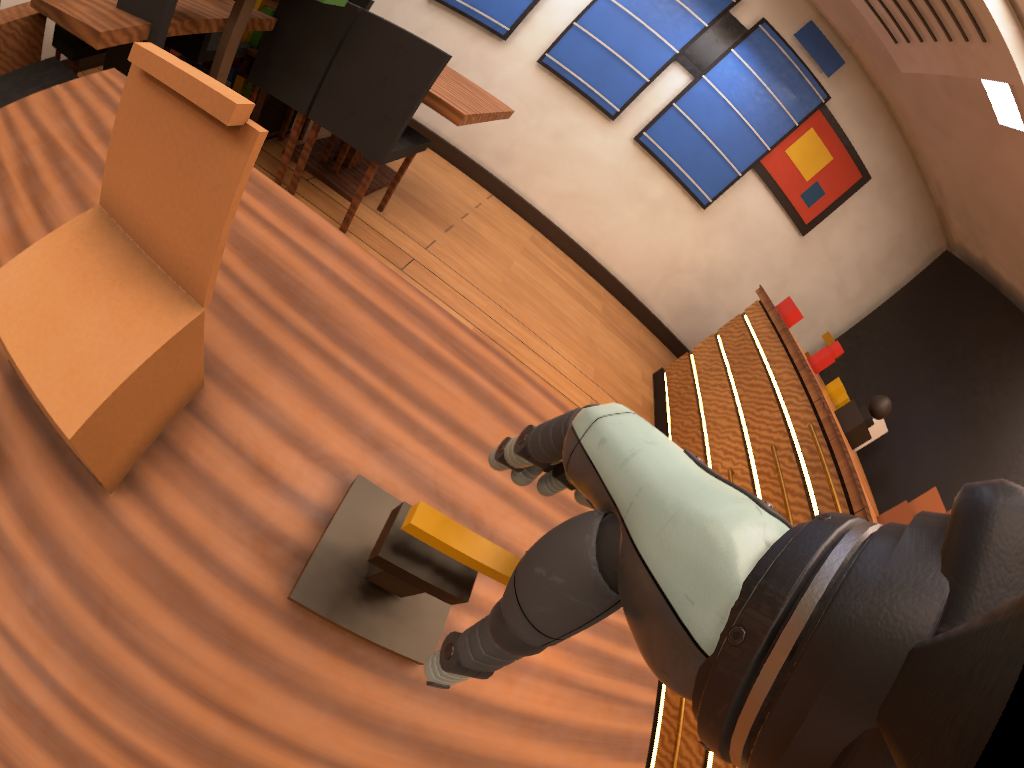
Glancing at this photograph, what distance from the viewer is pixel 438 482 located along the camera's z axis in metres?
0.41

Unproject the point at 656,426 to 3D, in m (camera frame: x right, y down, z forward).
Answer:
(0.939, 0.276, 2.452)

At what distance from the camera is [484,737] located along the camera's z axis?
0.27m

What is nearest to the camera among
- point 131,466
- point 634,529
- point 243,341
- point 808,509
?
point 634,529

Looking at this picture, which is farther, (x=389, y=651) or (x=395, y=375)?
(x=395, y=375)

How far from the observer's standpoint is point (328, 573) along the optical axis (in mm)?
271

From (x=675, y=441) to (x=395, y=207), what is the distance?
6.933ft

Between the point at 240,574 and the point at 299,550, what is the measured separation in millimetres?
59

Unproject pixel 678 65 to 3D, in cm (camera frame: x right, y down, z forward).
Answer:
(115.9, -221.7, 196.1)

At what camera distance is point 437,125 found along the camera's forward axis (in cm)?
265.8

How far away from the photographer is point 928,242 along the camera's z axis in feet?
6.40

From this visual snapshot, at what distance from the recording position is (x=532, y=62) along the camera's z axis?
2.20m

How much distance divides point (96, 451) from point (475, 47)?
10.658 feet

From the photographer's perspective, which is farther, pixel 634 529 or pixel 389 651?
pixel 389 651

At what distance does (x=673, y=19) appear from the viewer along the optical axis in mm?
1706

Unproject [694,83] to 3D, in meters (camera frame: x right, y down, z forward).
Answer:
(1.262, -2.078, 1.984)

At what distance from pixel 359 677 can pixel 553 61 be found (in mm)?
3160

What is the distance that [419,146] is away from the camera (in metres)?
1.59

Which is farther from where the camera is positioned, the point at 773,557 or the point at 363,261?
the point at 363,261

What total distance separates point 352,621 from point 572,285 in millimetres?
2800

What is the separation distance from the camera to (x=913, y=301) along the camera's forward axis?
203.6 cm

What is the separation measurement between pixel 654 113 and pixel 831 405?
2273 millimetres

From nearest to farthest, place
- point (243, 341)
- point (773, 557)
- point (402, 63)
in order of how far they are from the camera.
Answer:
point (773, 557)
point (243, 341)
point (402, 63)
